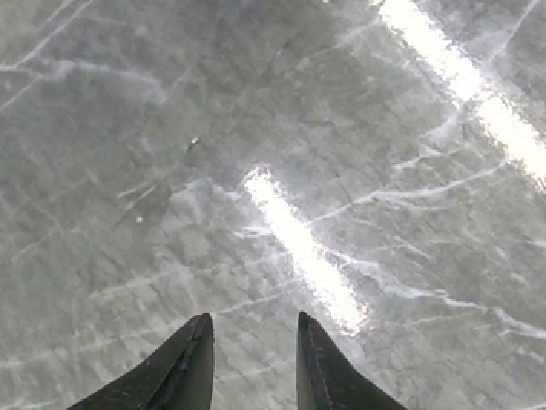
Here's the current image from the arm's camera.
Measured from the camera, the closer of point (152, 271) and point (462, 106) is point (462, 106).
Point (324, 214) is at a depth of 0.29 m.
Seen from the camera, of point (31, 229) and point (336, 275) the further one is point (31, 229).
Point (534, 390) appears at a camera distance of 0.24 m.
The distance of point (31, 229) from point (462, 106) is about 0.28 m.
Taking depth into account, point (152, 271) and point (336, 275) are 0.11 m apart.
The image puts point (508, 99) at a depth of 0.26 m.
